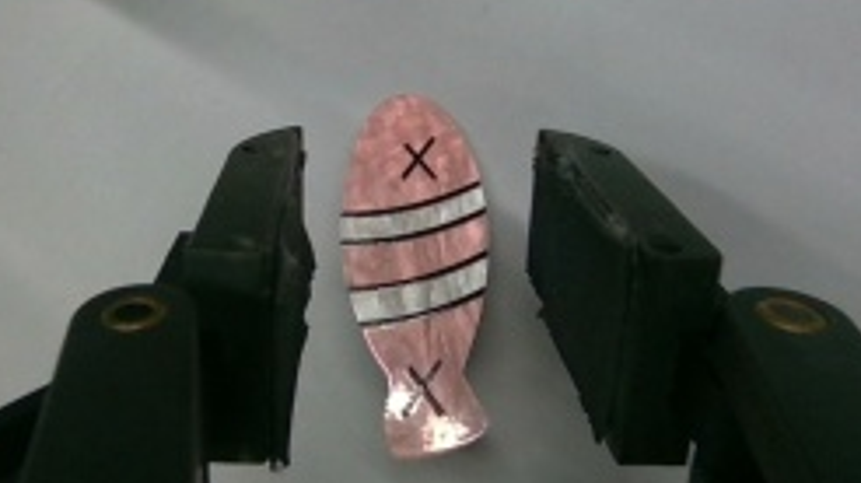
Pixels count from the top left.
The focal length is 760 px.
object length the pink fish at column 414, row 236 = 5.6 cm.
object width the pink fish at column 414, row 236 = 2.0 cm.
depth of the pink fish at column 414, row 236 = 11.7 cm.
